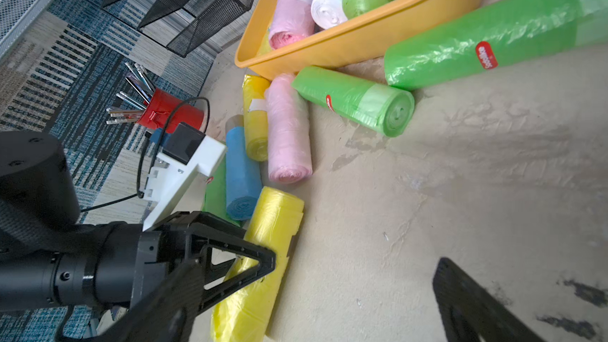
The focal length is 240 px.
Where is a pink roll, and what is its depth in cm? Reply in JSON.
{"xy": [290, 165], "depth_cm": 26.2}
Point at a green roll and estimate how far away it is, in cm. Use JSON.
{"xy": [378, 106], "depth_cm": 21.1}
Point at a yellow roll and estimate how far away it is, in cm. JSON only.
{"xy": [254, 85], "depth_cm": 38.5}
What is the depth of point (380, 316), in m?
0.181
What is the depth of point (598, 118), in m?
0.148
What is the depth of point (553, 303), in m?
0.130
